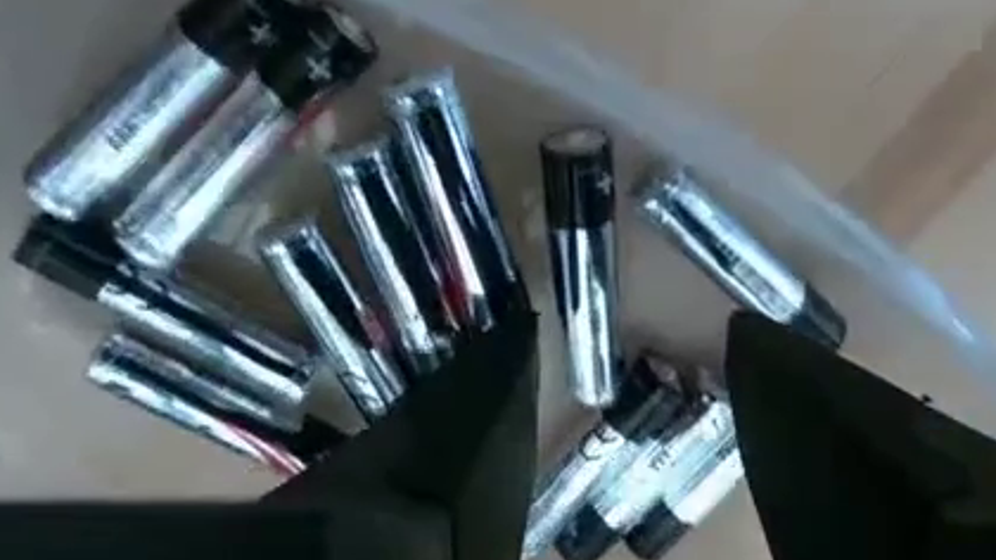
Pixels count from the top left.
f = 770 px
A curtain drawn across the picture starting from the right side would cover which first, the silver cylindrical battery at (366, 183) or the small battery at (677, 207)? the small battery
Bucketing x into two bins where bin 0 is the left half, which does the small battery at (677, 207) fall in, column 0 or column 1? column 1
